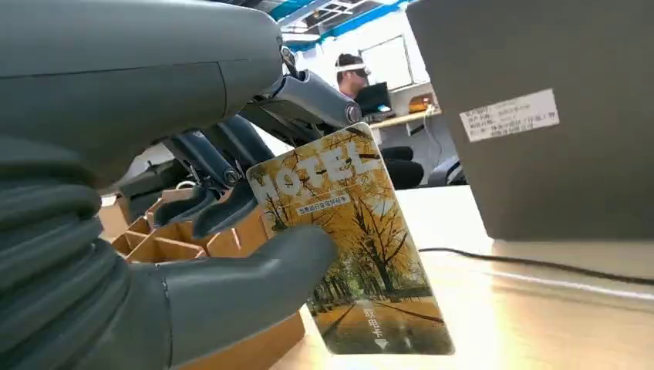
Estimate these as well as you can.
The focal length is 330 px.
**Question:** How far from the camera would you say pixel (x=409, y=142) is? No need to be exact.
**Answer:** The camera sees pixel (x=409, y=142) at a depth of 2.7 m.

